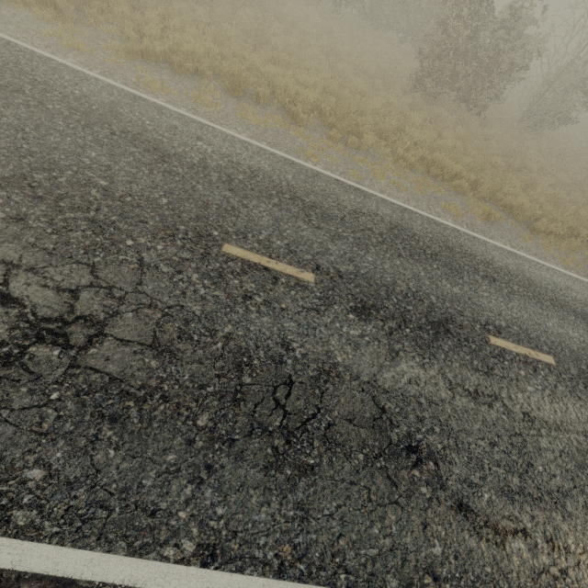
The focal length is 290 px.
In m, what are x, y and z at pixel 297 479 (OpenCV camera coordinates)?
(0.03, 1.95, 3.10)

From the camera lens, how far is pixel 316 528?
115 inches

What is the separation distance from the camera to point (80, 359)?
3.04 meters

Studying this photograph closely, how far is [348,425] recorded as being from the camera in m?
3.59

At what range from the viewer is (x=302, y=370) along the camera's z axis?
149 inches

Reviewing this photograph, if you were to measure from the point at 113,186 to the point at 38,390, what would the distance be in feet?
10.0

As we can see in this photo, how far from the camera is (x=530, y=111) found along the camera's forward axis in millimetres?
17859

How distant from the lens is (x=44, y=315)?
124 inches

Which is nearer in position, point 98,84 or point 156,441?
point 156,441

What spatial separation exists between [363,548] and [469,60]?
19.2m

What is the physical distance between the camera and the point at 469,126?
1341cm

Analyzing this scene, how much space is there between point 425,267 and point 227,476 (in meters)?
5.15

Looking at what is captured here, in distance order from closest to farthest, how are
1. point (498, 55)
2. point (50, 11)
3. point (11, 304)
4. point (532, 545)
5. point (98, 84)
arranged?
point (11, 304)
point (532, 545)
point (98, 84)
point (50, 11)
point (498, 55)

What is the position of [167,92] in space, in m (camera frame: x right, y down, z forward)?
(-3.04, -4.85, 7.07)

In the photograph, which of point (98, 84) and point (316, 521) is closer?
point (316, 521)

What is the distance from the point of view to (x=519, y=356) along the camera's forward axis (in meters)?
5.38

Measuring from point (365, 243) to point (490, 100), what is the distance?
618 inches

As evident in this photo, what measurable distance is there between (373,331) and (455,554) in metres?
2.69

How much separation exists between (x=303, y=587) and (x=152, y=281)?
141 inches

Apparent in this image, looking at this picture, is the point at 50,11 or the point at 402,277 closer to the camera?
the point at 402,277

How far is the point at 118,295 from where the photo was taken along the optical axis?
11.6 ft

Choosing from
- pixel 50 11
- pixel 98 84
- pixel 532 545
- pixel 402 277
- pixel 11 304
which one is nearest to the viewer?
pixel 11 304
